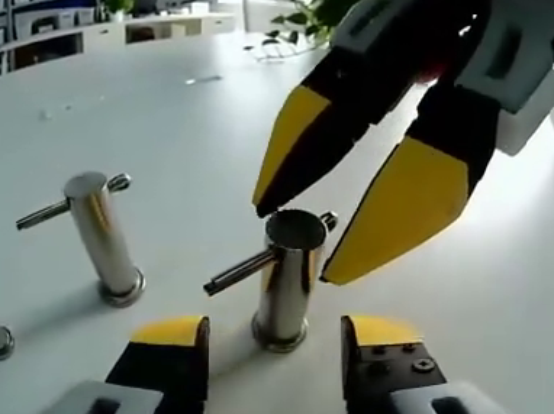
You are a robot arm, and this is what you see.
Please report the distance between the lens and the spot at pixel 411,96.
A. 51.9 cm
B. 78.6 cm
A
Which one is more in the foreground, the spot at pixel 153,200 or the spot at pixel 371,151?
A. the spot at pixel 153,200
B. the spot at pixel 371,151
A
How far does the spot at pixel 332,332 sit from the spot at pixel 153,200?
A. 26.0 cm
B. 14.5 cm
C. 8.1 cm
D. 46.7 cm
B
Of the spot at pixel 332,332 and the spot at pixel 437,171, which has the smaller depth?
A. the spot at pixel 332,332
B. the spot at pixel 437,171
B
